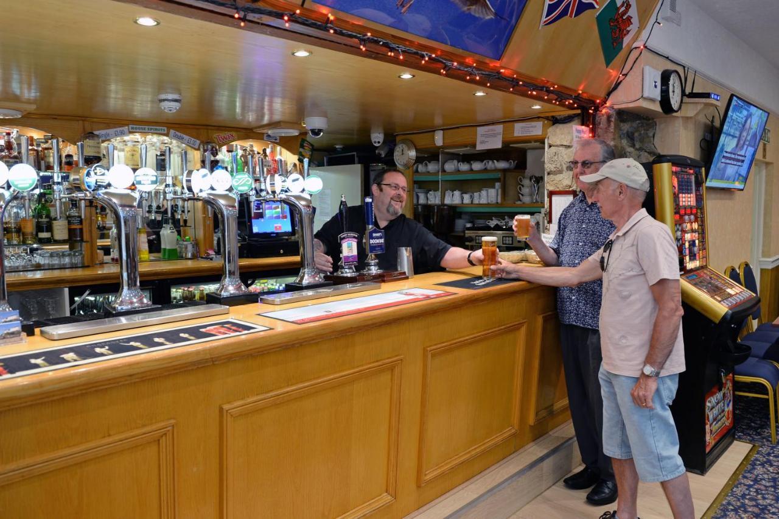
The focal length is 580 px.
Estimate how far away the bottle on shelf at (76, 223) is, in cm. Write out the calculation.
Edges: (73, 200), (75, 242)
Real span ≈ 36.9 cm
Apparent span = sqrt((75 - 73)^2 + (242 - 200)^2) = 42 px
Distance from the camera = focal length * real span / apparent span = 580 * 36.9 / 42 = 509.6 cm
